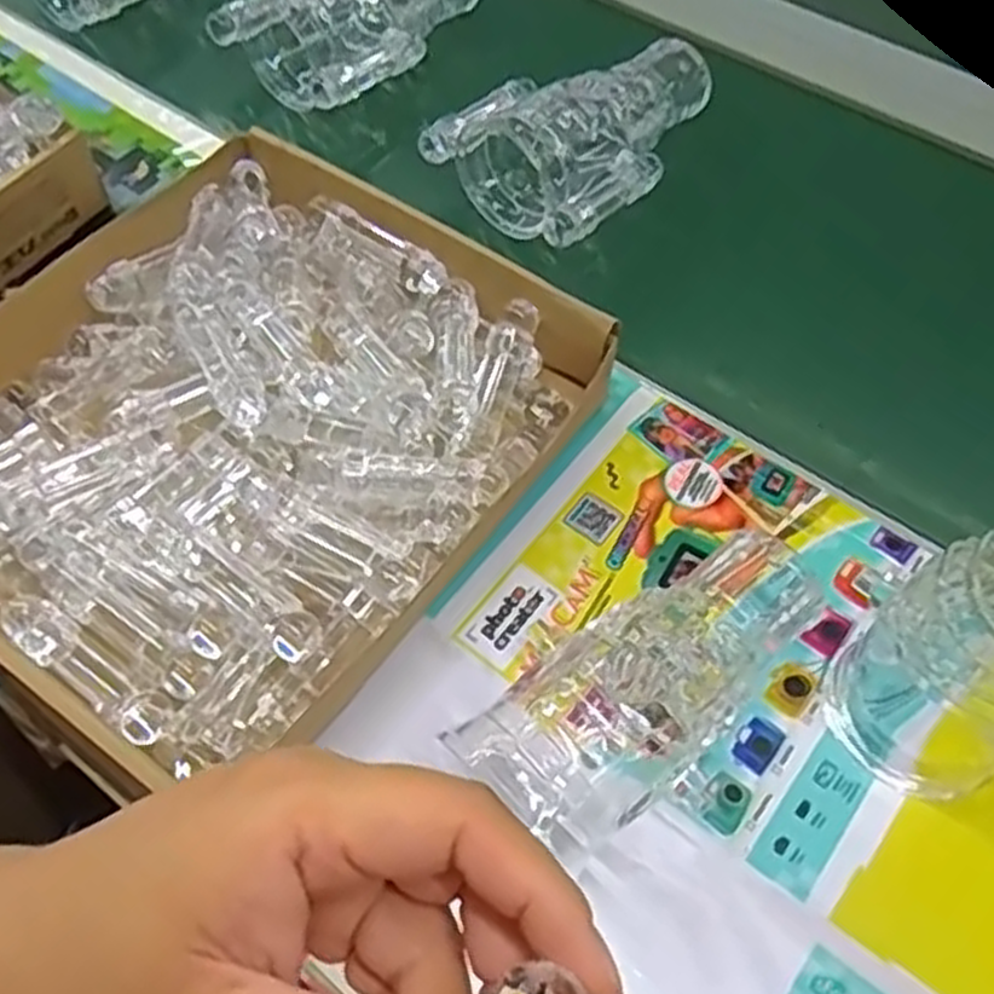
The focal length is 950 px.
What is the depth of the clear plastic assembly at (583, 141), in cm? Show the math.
Endpoints: (468, 199), (708, 70)
Actual size ≈ 17.6 cm
Apparent size = sqrt((708 - 468)^2 + (199 - 70)^2) = 272 px
Distance = focal length * actual size / apparent size = 950 * 17.6 / 272 = 61.5 cm
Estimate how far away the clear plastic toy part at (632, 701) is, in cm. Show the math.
Endpoints: (504, 804), (788, 547)
Actual size ≈ 16.4 cm
Apparent size = sqrt((788 - 504)^2 + (804 - 547)^2) = 383 px
Distance = focal length * actual size / apparent size = 950 * 16.4 / 383 = 40.7 cm
